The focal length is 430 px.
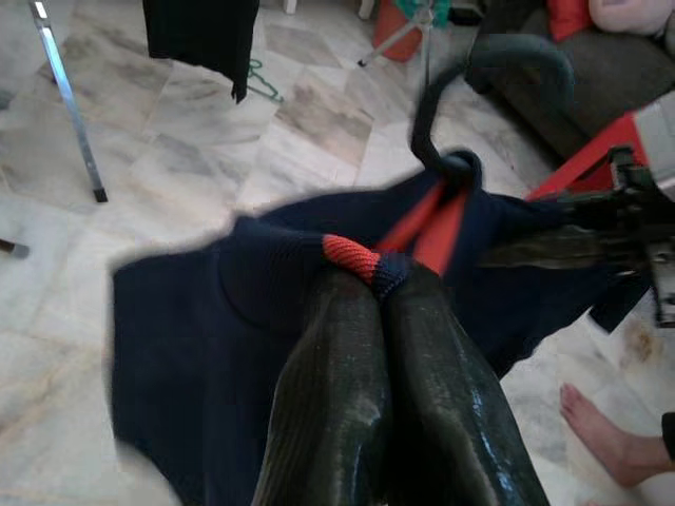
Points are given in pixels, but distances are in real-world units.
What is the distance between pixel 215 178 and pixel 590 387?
3.558 ft

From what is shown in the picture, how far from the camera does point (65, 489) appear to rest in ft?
2.06

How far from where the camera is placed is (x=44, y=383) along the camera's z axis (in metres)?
0.70

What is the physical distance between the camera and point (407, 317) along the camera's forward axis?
0.07 meters

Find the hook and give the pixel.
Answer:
(423, 123)

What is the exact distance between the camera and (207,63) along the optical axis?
101.6 cm

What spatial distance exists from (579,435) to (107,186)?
122.7cm

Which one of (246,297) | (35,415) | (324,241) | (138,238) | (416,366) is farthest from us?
(138,238)

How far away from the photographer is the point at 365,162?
1.28 metres

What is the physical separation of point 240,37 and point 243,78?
0.336ft

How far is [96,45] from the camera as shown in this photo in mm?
1191

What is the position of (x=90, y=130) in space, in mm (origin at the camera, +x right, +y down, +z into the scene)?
(-610, -297, 1014)

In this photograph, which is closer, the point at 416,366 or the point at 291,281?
the point at 416,366

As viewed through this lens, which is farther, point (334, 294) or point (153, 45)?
point (153, 45)

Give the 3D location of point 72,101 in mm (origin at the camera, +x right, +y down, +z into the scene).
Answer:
(-536, -300, 832)

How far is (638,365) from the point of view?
46.72 inches

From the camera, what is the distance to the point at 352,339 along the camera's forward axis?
6.3 centimetres

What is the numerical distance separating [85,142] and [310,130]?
613 millimetres
